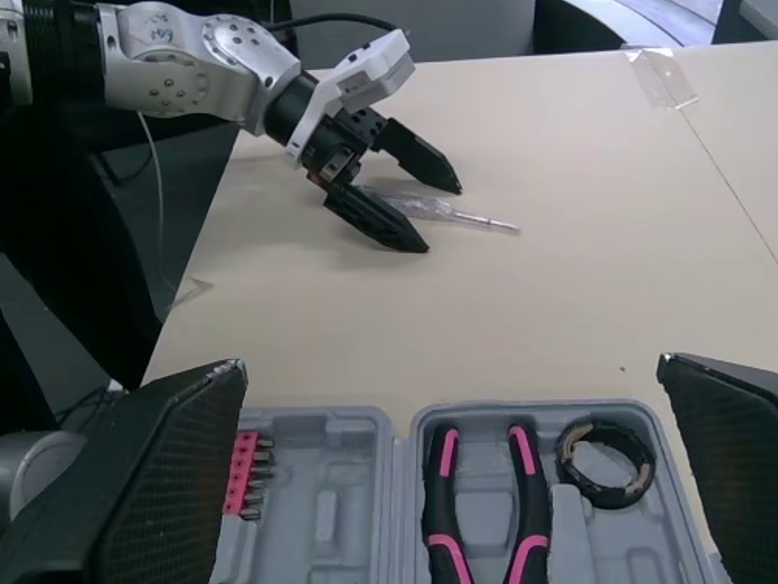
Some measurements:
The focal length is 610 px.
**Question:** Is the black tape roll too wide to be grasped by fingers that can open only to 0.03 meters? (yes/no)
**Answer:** Yes

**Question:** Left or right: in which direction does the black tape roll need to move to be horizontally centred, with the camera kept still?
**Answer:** Left

